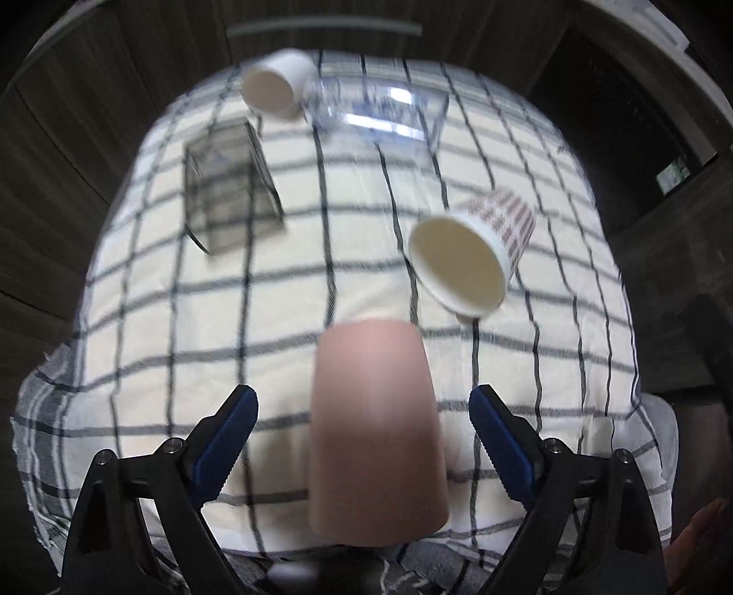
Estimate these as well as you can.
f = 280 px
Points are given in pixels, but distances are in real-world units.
What distance is there between the point at (x=353, y=465) and the point at (x=457, y=472)? Answer: Straight line: 0.106 meters.
Need depth of the point at (x=309, y=548) from the camera. Answer: Around 0.144 meters.
what is distance of the point at (x=353, y=465) to the camera Answer: 0.107 meters, roughly.
From where the camera sits, does the point at (x=457, y=472) lie nearer than the point at (x=375, y=532)? (Y/N) Answer: N
Find the distance between the point at (x=340, y=538) and the camera. Answer: 0.094 meters from the camera.
Can you tell how far the point at (x=395, y=359) is from the camera? Answer: Roughly 0.127 meters.
Taking depth into account, what's the distance between the point at (x=403, y=224) and the point at (x=375, y=532)? Answer: Roughly 0.208 meters.
Give the depth of the point at (x=403, y=224) relative to the camera. Answer: About 0.217 meters from the camera.
